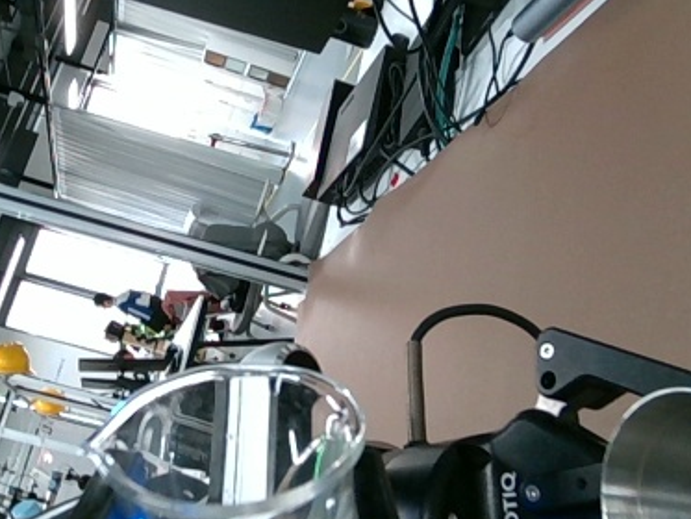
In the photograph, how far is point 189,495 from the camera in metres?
0.165

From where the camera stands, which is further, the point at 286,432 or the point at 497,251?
the point at 497,251

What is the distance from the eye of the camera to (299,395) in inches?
6.55

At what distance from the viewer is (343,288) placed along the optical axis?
1083 mm

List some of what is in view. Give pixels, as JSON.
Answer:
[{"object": "beaker", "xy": [234, 488]}]

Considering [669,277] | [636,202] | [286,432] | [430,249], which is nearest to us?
[286,432]

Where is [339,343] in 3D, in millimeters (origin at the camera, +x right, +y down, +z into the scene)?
(-9, 117, 1012)

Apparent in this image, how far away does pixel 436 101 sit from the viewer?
840 mm

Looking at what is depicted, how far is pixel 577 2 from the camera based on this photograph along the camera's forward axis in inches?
24.77

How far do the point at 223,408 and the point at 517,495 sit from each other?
13.2cm

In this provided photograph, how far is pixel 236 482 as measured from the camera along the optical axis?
0.169 meters

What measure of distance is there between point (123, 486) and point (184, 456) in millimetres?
32

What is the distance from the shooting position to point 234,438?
0.169 meters

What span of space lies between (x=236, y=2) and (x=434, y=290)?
19.92 inches

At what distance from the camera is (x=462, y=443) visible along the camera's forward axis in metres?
0.274

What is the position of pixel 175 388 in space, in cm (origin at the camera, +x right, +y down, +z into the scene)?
(-3.9, 3.0, 16.4)

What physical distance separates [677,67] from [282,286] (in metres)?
0.946

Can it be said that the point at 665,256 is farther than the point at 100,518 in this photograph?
Yes
